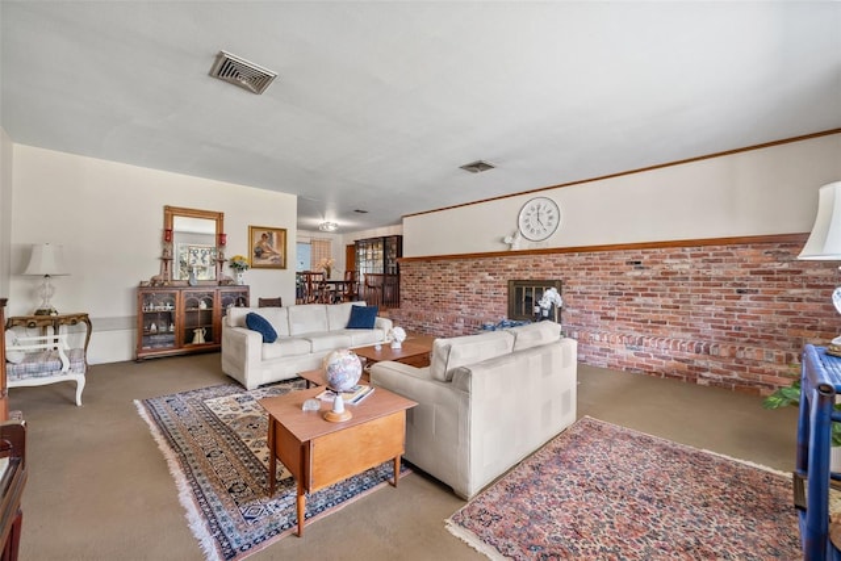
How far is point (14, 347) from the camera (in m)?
2.818
